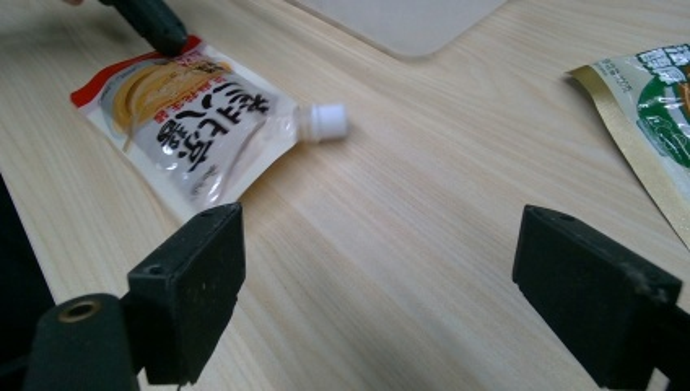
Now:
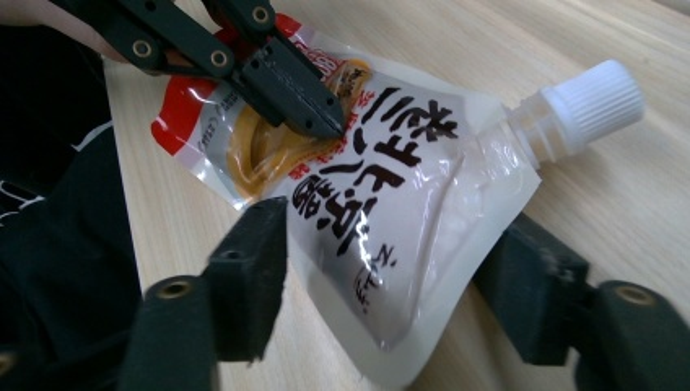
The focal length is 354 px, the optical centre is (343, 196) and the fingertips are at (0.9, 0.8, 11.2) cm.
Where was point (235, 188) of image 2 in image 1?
[112, 124]
